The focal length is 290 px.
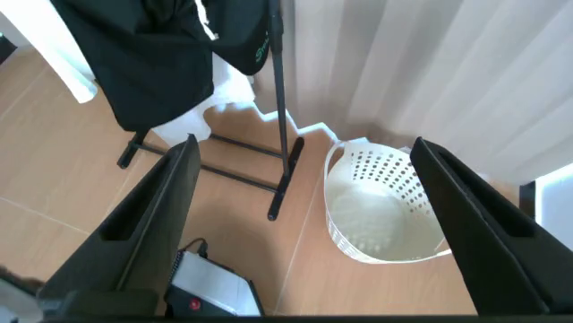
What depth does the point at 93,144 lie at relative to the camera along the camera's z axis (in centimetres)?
135.9

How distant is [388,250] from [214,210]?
0.719m

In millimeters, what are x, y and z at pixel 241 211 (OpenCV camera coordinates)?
(-184, 209, 1224)

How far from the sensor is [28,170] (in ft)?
4.276

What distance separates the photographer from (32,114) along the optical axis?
1429mm

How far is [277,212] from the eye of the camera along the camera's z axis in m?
1.210

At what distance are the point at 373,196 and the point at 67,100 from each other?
1568mm

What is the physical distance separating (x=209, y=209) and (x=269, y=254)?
31.2 centimetres

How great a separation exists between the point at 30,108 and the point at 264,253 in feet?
4.543

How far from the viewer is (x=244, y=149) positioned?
1.336m

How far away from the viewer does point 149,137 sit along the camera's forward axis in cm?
138.2

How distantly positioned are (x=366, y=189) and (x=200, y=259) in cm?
71.2

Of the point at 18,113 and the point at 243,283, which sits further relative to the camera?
the point at 18,113

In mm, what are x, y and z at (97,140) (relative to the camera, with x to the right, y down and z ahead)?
(-893, -100, 1370)

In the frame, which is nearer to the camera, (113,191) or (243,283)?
(243,283)

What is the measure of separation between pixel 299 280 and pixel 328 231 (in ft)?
0.729

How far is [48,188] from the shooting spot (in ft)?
4.166

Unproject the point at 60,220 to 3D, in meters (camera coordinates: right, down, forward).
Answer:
(-0.950, 0.248, 1.215)

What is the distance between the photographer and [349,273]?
1120 millimetres

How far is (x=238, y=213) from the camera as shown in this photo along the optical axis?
4.004ft
